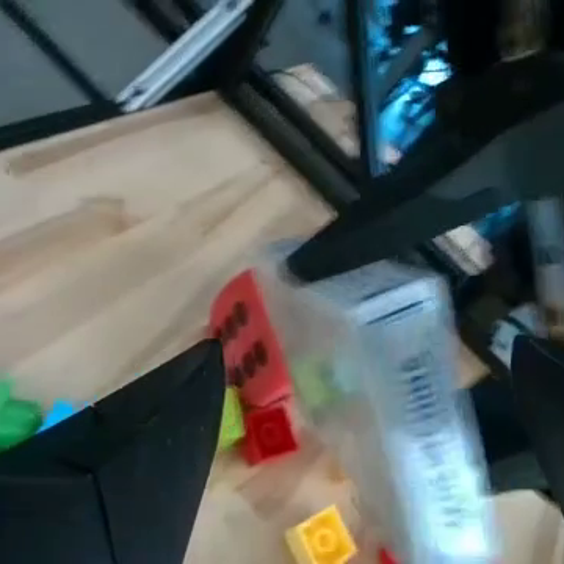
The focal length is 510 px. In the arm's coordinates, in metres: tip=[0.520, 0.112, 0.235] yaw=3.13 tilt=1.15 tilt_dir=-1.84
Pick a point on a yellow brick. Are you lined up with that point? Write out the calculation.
Yellow brick: pixel (320, 541)
Going straight down, the gripper lands at: (383, 369)
Gap right in the picture ≈ 0.106 m (measured in the arm's xy plane; from this camera angle, the point appears left of the landing spot)
Gap up in the picture ≈ 0.029 m (measured in the arm's xy plane; from this camera angle, the point appears below the landing spot)
Picture right, in the arm's axes = (cos(yaw), sin(yaw)) = (cos(3.13), sin(3.13)) = (-1.000, 0.012)
Picture up, in the arm's axes = (-sin(yaw), cos(yaw)) = (-0.012, -1.000)
Move = gap right × picture right + gap up × picture up = 0.106 × (-1.000, 0.012) + 0.029 × (-0.012, -1.000) = (-0.106, -0.028) m
Target = tip + move = (0.520, 0.112) + (-0.106, -0.028) = (0.414, 0.084) m
Length of the move = √((-0.106)² + (-0.028)²) = 0.110 m
Lined up (within 0.02 m)? 0.110 ≥ 0.02, so no
